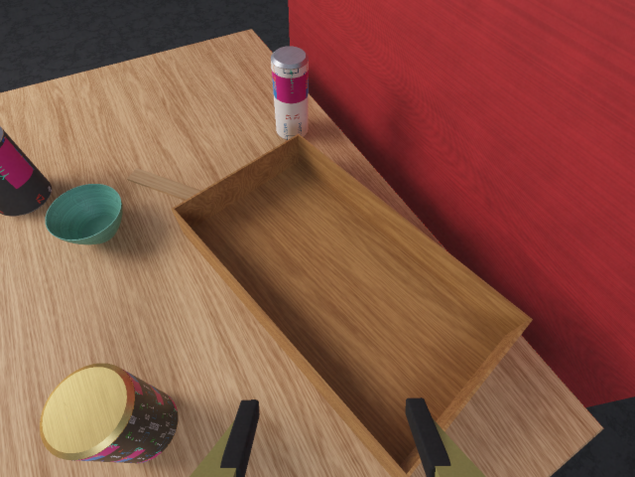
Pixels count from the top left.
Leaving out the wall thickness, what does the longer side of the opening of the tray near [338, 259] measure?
~37.5 centimetres
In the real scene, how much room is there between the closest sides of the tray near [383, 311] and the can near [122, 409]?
~11.9 centimetres
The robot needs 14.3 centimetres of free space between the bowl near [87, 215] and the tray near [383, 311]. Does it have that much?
nope
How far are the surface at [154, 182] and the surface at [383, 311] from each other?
~37.9 centimetres
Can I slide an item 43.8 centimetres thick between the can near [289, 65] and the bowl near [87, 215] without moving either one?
nope
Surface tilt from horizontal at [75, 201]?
~66°
